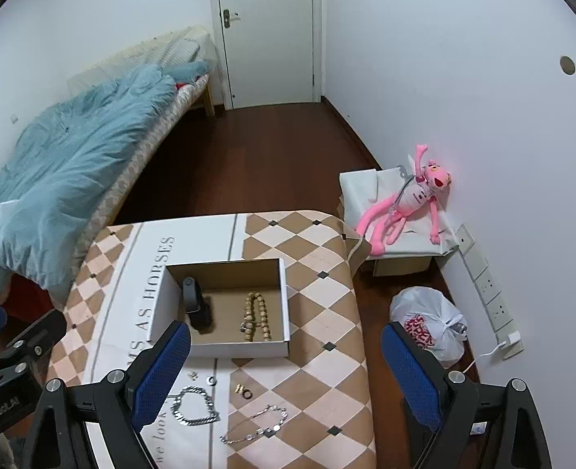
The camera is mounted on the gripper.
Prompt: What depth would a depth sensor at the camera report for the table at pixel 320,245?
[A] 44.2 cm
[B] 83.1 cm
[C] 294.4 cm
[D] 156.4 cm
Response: [A] 44.2 cm

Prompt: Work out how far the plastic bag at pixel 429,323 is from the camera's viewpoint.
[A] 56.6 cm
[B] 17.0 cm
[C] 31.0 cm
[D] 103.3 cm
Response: [A] 56.6 cm

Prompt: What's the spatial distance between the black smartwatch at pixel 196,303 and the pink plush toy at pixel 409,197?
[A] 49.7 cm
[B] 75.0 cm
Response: [B] 75.0 cm

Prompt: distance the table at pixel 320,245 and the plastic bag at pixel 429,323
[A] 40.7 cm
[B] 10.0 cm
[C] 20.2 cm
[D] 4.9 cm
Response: [A] 40.7 cm

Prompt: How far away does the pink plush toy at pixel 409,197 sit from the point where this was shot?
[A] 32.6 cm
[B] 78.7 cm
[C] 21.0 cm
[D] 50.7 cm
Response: [B] 78.7 cm

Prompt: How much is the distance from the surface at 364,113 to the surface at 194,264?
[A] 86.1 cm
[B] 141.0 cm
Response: [B] 141.0 cm

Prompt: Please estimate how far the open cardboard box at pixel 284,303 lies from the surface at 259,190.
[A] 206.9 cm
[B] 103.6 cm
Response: [B] 103.6 cm

